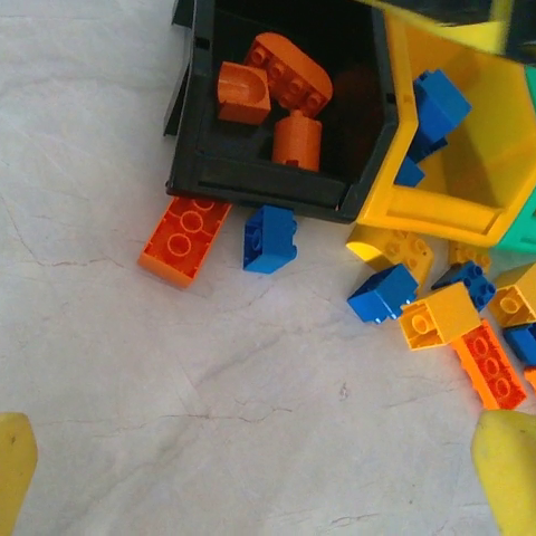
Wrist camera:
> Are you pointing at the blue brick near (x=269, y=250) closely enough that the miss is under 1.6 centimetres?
no
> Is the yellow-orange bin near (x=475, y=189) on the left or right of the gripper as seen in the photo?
right
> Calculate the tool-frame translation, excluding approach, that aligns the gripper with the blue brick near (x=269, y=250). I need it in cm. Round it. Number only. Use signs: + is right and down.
1, 3
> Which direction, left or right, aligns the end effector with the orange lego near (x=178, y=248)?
left
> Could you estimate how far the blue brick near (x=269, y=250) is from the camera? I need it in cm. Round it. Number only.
25
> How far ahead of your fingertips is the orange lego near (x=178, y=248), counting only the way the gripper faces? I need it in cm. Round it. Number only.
16
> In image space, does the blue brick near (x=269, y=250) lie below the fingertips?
no
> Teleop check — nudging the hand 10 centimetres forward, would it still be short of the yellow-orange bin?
yes
